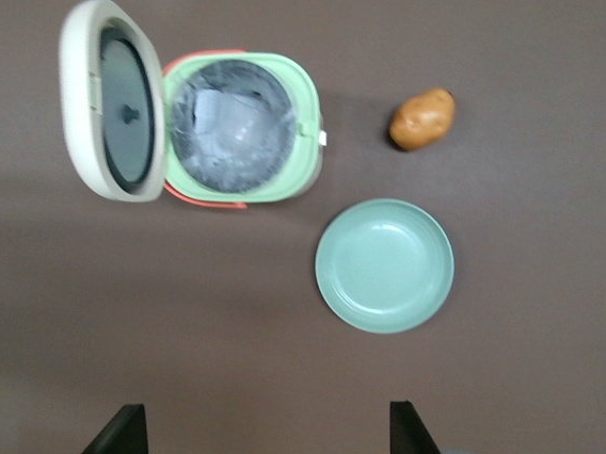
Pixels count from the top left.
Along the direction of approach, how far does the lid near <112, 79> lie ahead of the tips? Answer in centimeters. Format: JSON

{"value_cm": 22.9}

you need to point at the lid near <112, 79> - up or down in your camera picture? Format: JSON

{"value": "up"}

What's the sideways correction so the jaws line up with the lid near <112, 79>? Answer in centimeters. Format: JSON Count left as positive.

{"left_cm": 15.5}

